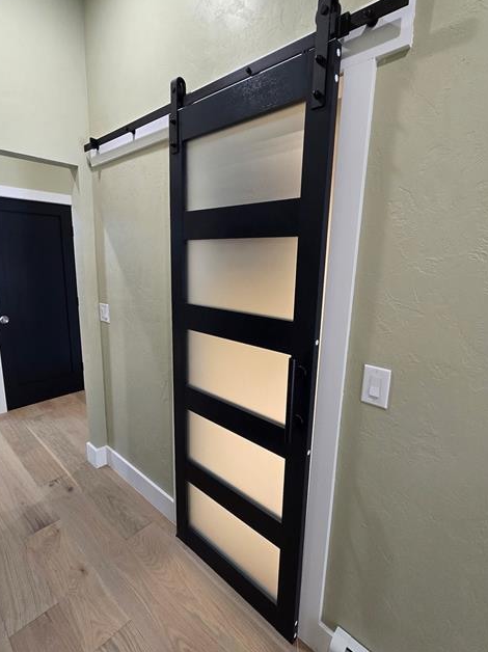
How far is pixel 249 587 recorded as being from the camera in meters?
1.43

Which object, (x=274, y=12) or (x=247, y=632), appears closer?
(x=274, y=12)

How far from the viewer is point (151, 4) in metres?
1.43

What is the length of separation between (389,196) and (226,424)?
1.06 m

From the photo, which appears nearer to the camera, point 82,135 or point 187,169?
point 187,169

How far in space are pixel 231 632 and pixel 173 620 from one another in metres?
0.25

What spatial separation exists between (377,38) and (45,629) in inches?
96.4

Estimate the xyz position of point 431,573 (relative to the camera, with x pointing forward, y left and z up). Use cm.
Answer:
(97, -56, -75)

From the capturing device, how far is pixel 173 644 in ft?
4.23

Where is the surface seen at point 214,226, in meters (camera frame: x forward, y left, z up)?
(1.29, 0.13, 0.42)

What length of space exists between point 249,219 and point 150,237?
74 centimetres

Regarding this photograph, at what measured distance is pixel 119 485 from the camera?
2.18m

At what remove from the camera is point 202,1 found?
4.07 feet

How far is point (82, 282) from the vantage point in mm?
2147

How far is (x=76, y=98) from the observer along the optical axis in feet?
6.09

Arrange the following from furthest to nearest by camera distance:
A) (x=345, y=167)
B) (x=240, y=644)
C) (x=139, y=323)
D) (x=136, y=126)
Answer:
(x=139, y=323) → (x=136, y=126) → (x=240, y=644) → (x=345, y=167)

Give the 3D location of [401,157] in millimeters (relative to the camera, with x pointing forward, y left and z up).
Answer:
(875, -439, 474)

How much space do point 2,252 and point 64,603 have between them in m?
2.97

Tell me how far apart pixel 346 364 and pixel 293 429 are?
305 mm

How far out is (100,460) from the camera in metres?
2.36

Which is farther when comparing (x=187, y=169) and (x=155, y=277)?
(x=155, y=277)

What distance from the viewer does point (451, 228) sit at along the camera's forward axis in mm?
827

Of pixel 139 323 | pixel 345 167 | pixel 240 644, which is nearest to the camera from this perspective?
pixel 345 167
